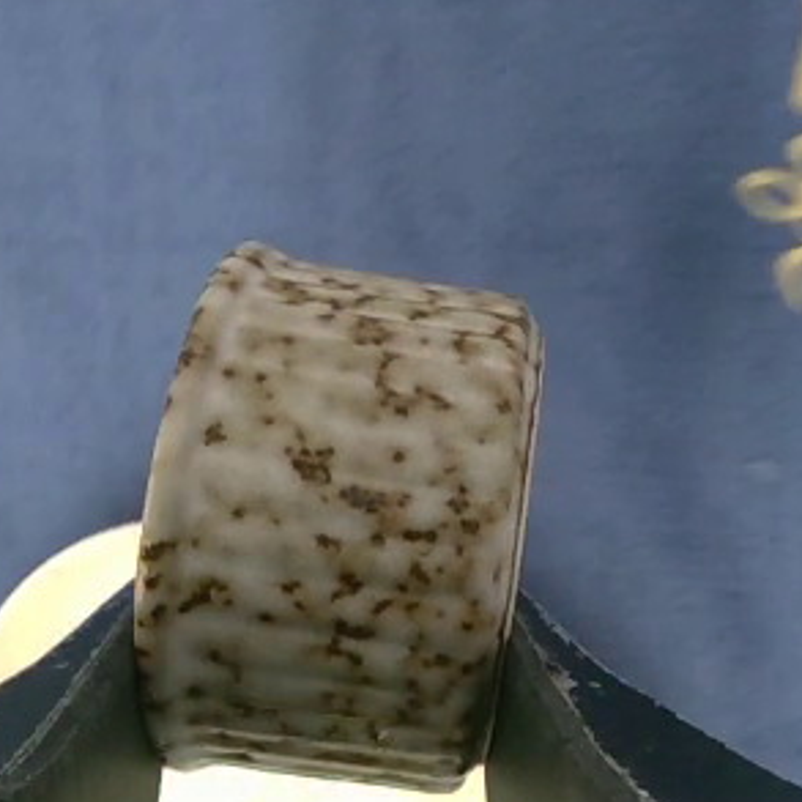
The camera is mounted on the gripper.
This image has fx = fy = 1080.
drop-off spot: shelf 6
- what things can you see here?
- a speckled cup-like object, dark gripper fingers, blue cloth-like backdrop, yellowish bits
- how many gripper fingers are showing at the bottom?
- two
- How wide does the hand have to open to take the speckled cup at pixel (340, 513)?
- 0.040 metres.
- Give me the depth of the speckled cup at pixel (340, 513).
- 0.112 metres.
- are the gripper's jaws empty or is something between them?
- there's something between the jaws.
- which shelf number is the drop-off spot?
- shelf 6
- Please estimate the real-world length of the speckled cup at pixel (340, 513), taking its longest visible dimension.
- 0.059 metres.
